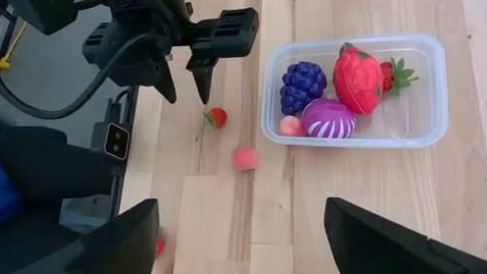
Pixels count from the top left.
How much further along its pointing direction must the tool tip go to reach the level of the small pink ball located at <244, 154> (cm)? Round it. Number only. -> 26
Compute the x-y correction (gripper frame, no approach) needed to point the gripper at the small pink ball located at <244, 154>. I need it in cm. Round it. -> right: 3, down: 7
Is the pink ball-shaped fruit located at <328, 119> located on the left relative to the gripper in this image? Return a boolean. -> false
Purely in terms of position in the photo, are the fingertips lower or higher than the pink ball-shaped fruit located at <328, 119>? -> lower
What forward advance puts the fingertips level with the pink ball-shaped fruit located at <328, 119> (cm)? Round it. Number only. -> 22
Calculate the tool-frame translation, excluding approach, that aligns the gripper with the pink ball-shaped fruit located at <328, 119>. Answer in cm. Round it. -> right: 11, down: 2
